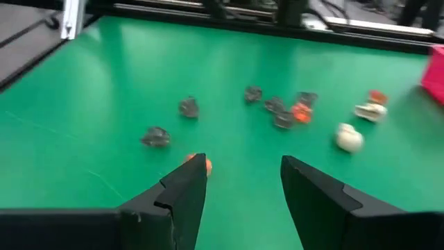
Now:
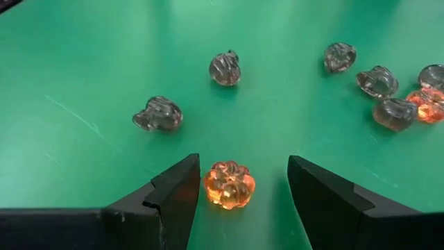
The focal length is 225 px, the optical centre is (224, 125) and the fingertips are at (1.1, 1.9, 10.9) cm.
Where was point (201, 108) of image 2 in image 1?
[178, 132]
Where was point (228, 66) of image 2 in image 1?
[191, 105]
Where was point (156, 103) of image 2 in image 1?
[153, 129]
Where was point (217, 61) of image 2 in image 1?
[183, 103]
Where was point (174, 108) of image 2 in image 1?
[165, 132]
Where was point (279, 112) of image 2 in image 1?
[224, 128]
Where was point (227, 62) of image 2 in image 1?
[190, 103]
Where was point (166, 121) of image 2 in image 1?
[161, 140]
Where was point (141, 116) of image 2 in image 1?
[145, 138]
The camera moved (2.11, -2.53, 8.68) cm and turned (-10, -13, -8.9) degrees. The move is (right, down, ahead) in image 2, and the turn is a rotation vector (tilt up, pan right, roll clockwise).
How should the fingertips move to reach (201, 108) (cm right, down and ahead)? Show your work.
Same point in image 1: (178, 132)
Lens distortion: small
Without the rotation = (178, 132) rotated by (10, 13, 8.9) degrees = (232, 90)
Shift in x = 232 - 201 = 31 px
Pixels from centre = 232 - 224 = 8 px
Depth = (focal length · move right - pixels from centre · move ahead) / shift = (225 · 2.11 - 8 · 8.68) / 31 = (474.75 - 69.44) / 31 = 405.31 / 31 = 13.1 cm
Right of the camera = (x - centre x) · depth / focal length = (201 - 224) · 13.1 / 225 = -1.3 cm
Down from the camera = (y - centre y) · depth / focal length = (108 - 125) · 13.1 / 225 = -1.0 cm
From the fingertips = (right, down, depth) - fingertips = (-1.3, -1.0, 13.1) - (1.1, 1.9, 10.9) = (-2.4, -2.9, 2.2) cm
Between the fingers? no
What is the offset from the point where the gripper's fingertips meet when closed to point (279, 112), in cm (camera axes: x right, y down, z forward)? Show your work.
Same point in image 1: (224, 128)
Lens distortion: small
Without the rotation = (224, 128) rotated by (10, 13, 8.9) degrees = (279, 92)
Shift in y = 92 - 112 = -20 px
Pixels from centre = 92 - 125 = -33 px
Depth = (focal length · move down - pixels from centre · move ahead) / shift = (225 · (-2.53) - (-33) · 8.68) / (-20) = (-569.25 - (-286.44)) / (-20) = -282.81 / (-20) = 14.1 cm
Right of the camera = (x - centre x) · depth / focal length = (279 - 224) · 14.1 / 225 = 3.4 cm
Down from the camera = (y - centre y) · depth / focal length = (112 - 125) · 14.1 / 225 = -0.8 cm
From the fingertips = (right, down, depth) - fingertips = (3.4, -0.8, 14.1) - (1.1, 1.9, 10.9) = (2.3, -2.7, 3.2) cm
Between the fingers? no
